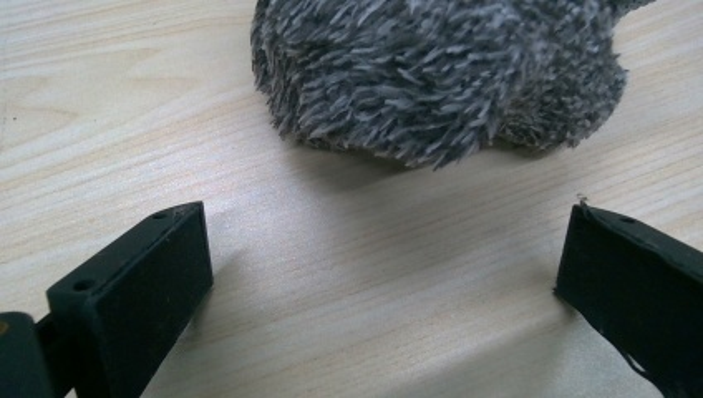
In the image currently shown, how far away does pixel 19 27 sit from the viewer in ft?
0.473

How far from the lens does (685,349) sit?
59mm

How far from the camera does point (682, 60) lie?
5.21 inches

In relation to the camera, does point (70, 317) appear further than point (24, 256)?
No

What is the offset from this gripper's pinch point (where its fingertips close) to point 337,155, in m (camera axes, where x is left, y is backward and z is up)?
(0.014, -0.002, 0.022)

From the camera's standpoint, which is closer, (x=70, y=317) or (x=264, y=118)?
(x=70, y=317)

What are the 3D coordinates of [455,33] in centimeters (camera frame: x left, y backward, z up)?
(-1.8, -6.1, 2.8)

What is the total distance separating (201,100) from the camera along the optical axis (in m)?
0.126

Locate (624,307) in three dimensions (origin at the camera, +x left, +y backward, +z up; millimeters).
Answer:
(-53, -69, -21)

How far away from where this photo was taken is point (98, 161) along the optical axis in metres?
0.116

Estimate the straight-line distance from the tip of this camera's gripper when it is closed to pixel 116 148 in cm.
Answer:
9.0

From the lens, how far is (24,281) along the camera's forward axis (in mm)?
98

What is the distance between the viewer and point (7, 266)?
0.100 meters

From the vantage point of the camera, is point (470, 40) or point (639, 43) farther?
point (639, 43)

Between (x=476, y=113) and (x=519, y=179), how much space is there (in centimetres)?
5.8

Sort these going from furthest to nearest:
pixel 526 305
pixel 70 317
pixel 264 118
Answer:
pixel 264 118 > pixel 526 305 > pixel 70 317

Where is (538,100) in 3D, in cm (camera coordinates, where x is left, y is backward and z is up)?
(-4.5, -8.6, 2.4)

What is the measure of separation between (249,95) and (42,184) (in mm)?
71

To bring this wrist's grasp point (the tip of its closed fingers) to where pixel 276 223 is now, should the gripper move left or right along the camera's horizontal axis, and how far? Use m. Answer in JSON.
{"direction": "left", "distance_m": 0.032}

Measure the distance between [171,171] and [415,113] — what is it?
0.084m

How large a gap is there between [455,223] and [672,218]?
0.064 metres

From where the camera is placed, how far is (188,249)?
7.6 cm

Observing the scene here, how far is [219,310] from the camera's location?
9.4 cm

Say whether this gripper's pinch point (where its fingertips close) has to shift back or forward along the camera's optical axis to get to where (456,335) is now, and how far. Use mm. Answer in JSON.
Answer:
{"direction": "back", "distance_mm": 23}

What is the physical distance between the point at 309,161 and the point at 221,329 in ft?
0.178

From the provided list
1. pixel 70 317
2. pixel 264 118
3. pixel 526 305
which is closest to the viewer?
pixel 70 317

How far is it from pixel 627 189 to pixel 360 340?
92 mm
